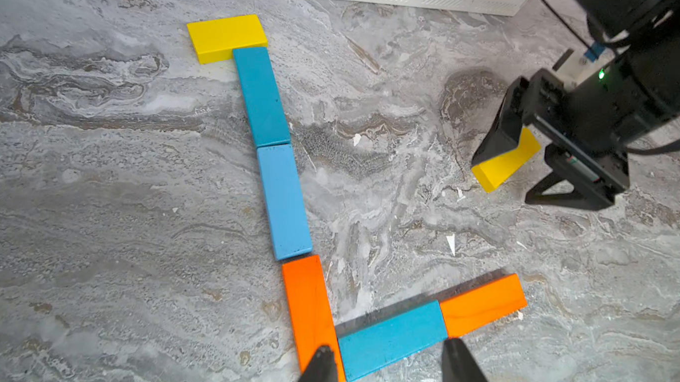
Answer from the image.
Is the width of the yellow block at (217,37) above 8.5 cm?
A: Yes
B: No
B

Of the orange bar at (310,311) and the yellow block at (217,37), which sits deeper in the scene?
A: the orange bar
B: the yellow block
B

